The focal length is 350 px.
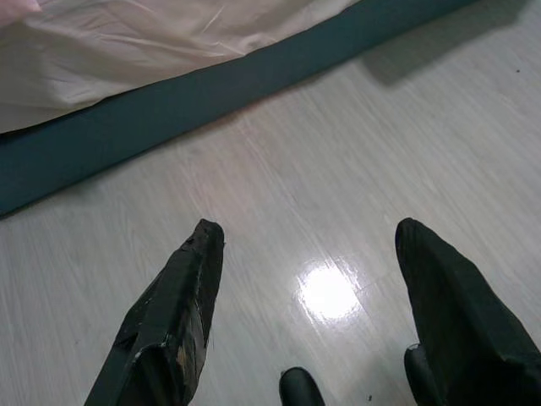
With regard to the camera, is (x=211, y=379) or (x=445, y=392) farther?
(x=211, y=379)

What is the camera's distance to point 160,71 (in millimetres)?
594

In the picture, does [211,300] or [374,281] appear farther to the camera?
[374,281]

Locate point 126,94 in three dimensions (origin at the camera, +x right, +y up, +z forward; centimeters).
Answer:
(-27.2, 19.5, 61.3)

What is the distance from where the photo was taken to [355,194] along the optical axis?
0.755 metres

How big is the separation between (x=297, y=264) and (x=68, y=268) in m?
0.490

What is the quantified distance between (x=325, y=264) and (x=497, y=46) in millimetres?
774

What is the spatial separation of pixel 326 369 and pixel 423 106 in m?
0.654

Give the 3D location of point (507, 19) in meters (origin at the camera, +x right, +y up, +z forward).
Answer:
(0.645, 0.509, 0.948)

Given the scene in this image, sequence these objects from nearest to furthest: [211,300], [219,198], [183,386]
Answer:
[183,386], [211,300], [219,198]

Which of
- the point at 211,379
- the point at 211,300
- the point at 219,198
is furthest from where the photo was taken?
the point at 219,198

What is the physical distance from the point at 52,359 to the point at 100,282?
0.160m

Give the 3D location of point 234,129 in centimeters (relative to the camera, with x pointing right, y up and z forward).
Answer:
(-10.3, 17.8, 84.1)

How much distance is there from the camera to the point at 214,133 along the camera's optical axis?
0.841 m

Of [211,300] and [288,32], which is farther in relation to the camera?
[288,32]

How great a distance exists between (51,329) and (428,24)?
1.200 m

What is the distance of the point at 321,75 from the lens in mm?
900

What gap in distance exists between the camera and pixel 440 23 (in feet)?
3.159

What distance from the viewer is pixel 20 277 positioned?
2.339ft

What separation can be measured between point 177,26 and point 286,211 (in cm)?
40.5

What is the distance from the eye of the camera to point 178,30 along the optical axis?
55.1 cm

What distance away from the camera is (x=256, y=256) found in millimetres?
708

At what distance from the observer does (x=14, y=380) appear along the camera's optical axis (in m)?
0.633
